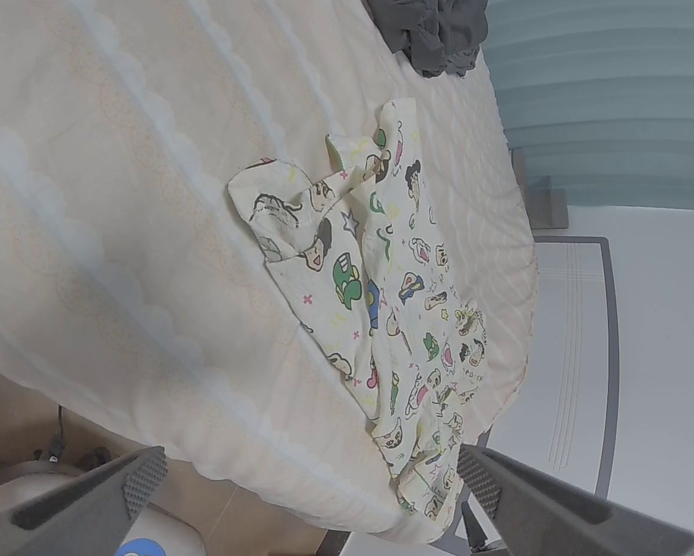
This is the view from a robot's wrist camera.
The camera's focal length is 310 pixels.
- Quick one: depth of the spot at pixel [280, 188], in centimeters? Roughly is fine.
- The distance from the camera to the spot at pixel [280, 188] is 20 cm.
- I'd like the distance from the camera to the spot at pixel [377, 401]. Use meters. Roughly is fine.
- From the viewpoint of this photo, the spot at pixel [377, 401] is 0.30 m away.
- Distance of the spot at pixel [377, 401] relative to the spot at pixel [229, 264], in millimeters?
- Going straight from the spot at pixel [229, 264] to the spot at pixel [377, 401] covers 205 mm.
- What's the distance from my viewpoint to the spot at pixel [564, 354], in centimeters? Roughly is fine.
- Looking through the camera, the spot at pixel [564, 354] is about 104 cm away.
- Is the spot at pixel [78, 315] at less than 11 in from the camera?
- yes
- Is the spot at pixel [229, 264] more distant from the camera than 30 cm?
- no
